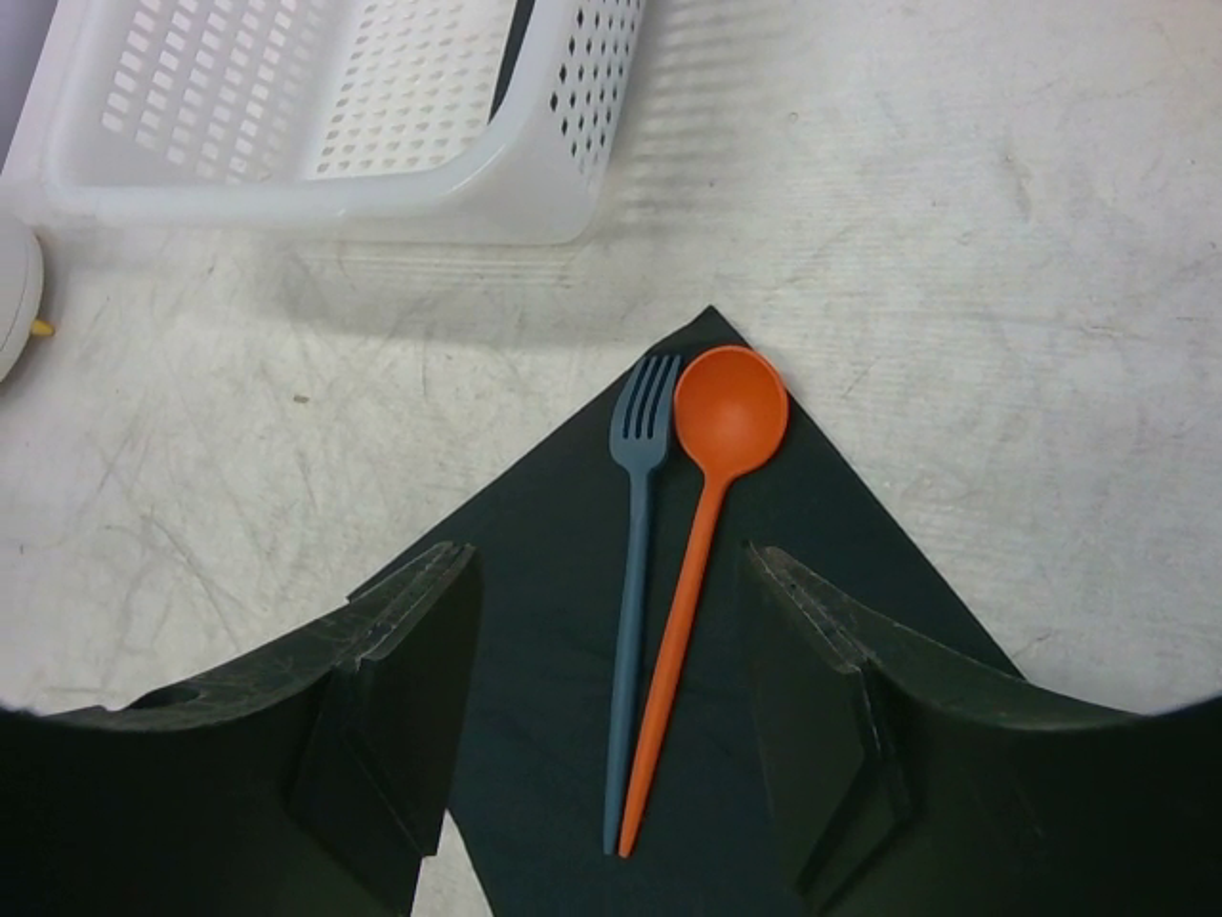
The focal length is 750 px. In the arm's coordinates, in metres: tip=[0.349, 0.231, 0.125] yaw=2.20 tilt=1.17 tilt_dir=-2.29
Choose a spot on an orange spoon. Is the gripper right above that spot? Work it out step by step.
Orange spoon: at (732, 402)
Spot straight below the gripper: (760, 590)
Error right in the image ~ -0.004 m
Error up in the image ~ 0.065 m
Image right, in the arm's axes = (cos(yaw), sin(yaw)) = (cos(2.20), sin(2.20)) = (-0.589, 0.808)
Image up, in the arm's axes = (-sin(yaw), cos(yaw)) = (-0.808, -0.589)
Move = error right * image right + error up * image up = -0.004 * (-0.589, 0.808) + 0.065 * (-0.808, -0.589) = (-0.050, -0.042) m
Goal = tip + move = (0.349, 0.231) + (-0.050, -0.042) = (0.299, 0.189) m
Distance to move = sqrt((-0.050)**2 + (-0.042)**2) = 0.065 m
Lined up (within 0.02 m)? 0.065 >= 0.02, so no
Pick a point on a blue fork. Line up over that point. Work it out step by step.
Blue fork: at (642, 409)
Spot straight below the gripper: (760, 590)
Error right in the image ~ -0.037 m
Error up in the image ~ 0.065 m
Image right, in the arm's axes = (cos(yaw), sin(yaw)) = (cos(2.20), sin(2.20)) = (-0.589, 0.808)
Image up, in the arm's axes = (-sin(yaw), cos(yaw)) = (-0.808, -0.589)
Move = error right * image right + error up * image up = -0.037 * (-0.589, 0.808) + 0.065 * (-0.808, -0.589) = (-0.031, -0.068) m
Goal = tip + move = (0.349, 0.231) + (-0.031, -0.068) = (0.318, 0.163) m
Distance to move = sqrt((-0.031)**2 + (-0.068)**2) = 0.075 m
Lined up to begin with (within 0.02 m)? 0.075 >= 0.02, so no
